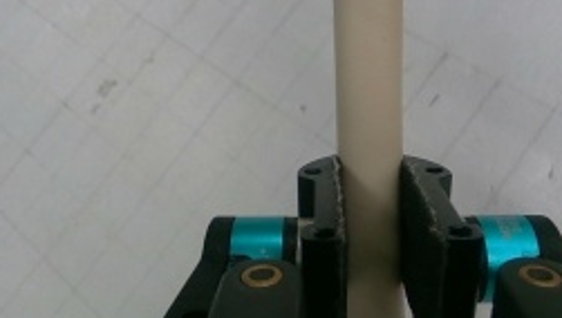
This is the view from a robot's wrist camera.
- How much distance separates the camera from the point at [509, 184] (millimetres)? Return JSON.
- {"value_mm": 140}
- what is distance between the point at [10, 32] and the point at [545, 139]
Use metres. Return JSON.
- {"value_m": 0.223}
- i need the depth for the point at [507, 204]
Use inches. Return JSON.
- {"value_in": 5.5}
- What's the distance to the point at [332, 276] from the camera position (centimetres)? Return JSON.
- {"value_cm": 7.2}
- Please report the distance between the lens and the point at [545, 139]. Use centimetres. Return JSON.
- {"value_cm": 14.1}
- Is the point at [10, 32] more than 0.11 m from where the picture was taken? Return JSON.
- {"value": true}
